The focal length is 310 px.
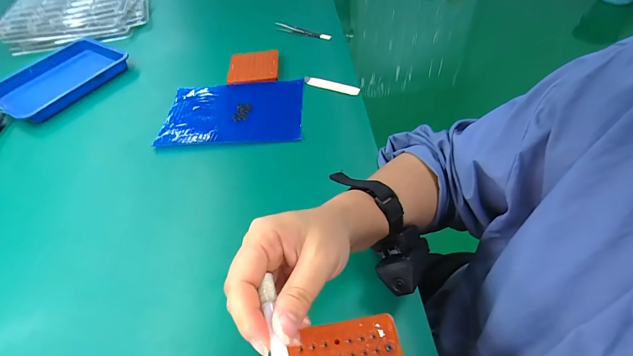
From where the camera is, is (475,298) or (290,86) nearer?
(475,298)

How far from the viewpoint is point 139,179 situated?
1.420ft

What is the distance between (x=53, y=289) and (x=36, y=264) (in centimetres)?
4.7

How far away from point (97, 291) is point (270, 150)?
0.259 meters

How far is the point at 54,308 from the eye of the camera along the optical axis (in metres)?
0.330

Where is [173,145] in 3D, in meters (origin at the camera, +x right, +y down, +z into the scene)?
(-0.212, -0.049, 0.458)

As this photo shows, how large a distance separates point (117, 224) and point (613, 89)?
0.493 m

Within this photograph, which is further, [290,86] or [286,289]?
[290,86]

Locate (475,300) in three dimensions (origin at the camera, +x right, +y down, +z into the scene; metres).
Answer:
(0.154, 0.119, 0.299)

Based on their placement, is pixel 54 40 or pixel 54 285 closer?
pixel 54 285

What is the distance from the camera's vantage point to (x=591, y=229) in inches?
7.77

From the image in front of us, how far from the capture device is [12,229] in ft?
1.321

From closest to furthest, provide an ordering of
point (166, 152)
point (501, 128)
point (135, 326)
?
1. point (501, 128)
2. point (135, 326)
3. point (166, 152)

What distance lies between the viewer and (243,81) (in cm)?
53.6

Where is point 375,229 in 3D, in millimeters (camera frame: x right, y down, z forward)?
(50, 44, 264)

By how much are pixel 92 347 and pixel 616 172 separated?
1.469ft

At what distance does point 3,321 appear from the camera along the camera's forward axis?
0.325 meters

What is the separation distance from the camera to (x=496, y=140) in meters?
0.279

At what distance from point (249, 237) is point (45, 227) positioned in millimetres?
376

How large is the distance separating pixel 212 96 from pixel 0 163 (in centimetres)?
33.6

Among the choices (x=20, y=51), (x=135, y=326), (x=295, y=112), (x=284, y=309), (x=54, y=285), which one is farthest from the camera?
(x=20, y=51)

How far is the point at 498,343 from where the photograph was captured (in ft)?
0.781

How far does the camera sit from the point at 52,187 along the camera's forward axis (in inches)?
17.76
